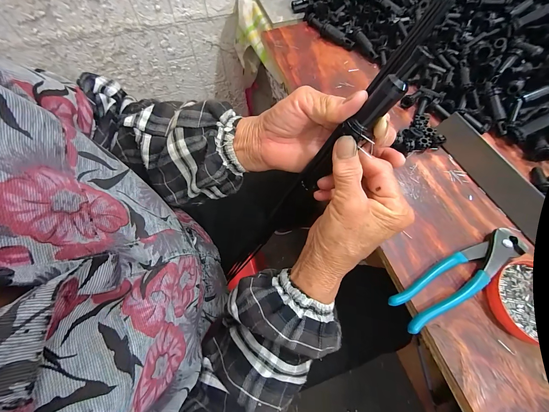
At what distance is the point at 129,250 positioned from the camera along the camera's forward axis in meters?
0.185

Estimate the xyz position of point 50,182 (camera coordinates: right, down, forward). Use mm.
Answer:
(-144, -15, 155)

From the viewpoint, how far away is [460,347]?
0.237 metres

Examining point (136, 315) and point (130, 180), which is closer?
point (136, 315)

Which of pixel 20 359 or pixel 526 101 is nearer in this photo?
pixel 20 359

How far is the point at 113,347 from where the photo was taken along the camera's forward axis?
15.2cm

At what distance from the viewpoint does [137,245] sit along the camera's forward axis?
19.5cm

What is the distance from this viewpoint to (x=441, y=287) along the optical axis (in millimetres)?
260

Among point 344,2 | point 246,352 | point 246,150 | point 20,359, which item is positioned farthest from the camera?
point 344,2

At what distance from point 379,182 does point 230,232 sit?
0.405m

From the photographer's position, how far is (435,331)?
243 millimetres

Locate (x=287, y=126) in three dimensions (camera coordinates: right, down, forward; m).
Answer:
(0.012, -0.073, 0.222)

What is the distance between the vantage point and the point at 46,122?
0.529ft

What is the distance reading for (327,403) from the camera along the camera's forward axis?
2.955ft

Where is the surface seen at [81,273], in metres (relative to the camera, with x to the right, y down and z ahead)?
(-0.105, 0.037, 0.132)

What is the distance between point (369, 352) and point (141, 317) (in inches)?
14.44

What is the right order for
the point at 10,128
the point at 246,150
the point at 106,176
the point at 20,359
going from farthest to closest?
the point at 246,150 → the point at 106,176 → the point at 10,128 → the point at 20,359

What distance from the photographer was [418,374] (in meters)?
0.915

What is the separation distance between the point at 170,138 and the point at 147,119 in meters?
0.035

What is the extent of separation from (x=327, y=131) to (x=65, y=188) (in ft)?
0.721

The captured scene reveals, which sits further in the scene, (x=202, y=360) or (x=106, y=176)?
(x=202, y=360)

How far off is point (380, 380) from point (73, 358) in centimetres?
111.5

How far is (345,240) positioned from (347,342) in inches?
11.53
